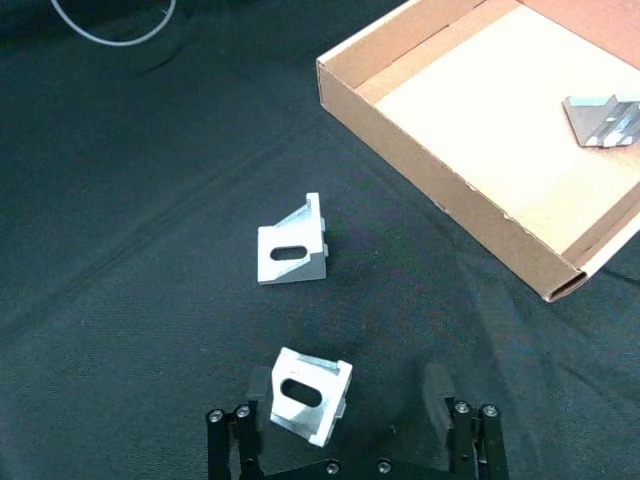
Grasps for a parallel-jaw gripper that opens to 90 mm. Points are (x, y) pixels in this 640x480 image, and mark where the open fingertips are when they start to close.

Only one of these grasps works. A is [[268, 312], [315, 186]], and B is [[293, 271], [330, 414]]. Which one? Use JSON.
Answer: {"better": "A", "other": "slips"}

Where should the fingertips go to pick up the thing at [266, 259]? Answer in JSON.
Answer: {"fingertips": [[293, 197], [311, 305]]}

